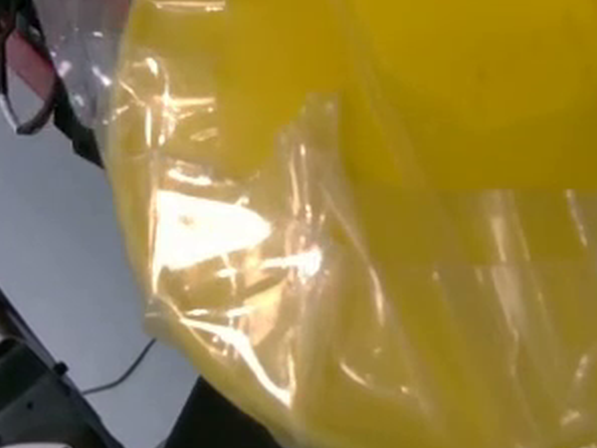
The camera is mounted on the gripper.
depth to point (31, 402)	0.50m.
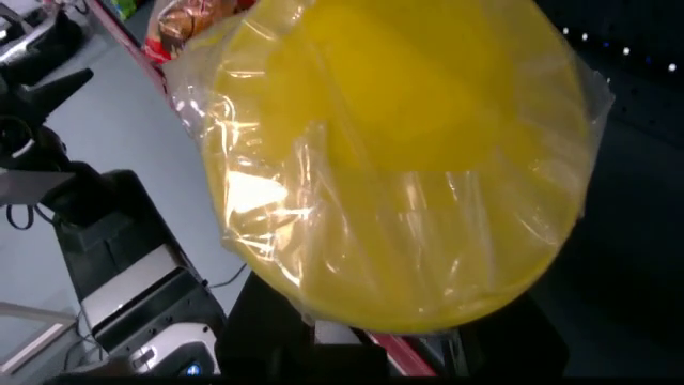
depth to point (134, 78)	2.08m.
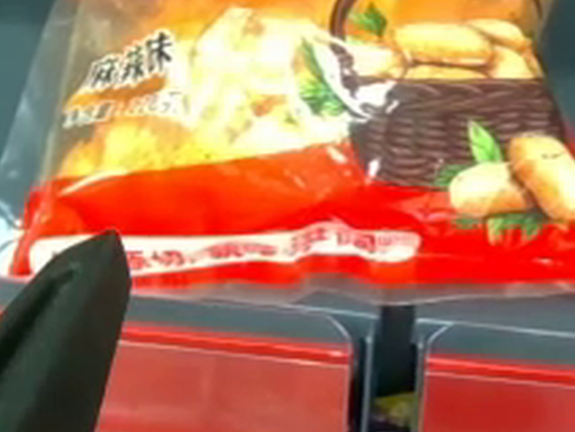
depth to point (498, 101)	0.24m.
